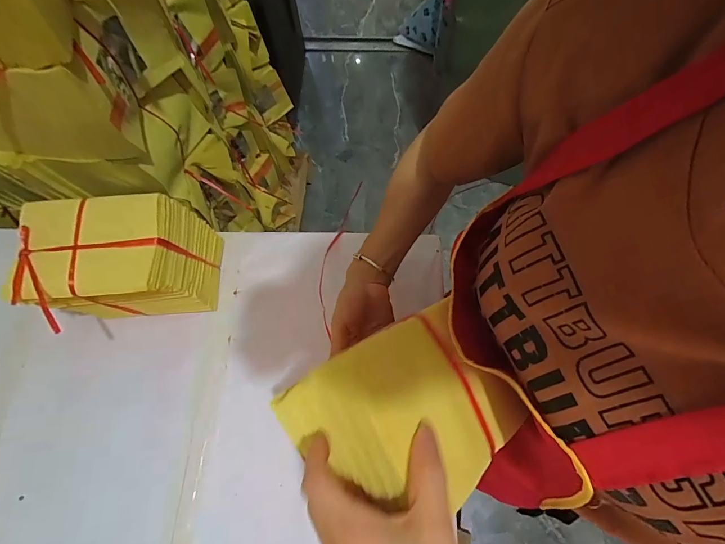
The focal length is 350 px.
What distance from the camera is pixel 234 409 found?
0.461m

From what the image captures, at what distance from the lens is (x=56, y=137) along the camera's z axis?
56.4cm

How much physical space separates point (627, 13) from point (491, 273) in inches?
5.51

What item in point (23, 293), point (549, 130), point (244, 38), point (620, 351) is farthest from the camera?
point (244, 38)

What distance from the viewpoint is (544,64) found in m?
0.189

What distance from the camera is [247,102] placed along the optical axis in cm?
105.3

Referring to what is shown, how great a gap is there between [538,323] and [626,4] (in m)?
0.156

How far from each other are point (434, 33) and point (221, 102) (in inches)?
61.67

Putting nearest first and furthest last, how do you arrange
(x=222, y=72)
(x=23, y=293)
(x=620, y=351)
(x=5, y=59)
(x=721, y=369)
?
(x=721, y=369)
(x=620, y=351)
(x=23, y=293)
(x=5, y=59)
(x=222, y=72)

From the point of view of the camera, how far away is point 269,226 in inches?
48.55

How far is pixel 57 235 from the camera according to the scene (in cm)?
41.3

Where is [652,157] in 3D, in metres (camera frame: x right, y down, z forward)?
(0.127, -0.050, 0.151)

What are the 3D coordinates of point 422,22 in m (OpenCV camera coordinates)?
(0.334, -1.377, 1.994)

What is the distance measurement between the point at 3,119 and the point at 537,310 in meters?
0.736

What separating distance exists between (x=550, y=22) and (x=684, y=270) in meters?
0.137

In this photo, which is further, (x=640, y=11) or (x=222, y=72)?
(x=222, y=72)

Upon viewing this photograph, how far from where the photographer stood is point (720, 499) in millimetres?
142

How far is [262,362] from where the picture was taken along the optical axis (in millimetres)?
479

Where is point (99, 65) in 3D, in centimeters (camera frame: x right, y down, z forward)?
(-36.9, -29.0, 52.6)

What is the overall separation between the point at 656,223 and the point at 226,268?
526mm

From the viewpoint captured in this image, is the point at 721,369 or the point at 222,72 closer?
the point at 721,369

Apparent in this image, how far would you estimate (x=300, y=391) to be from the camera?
0.881 feet
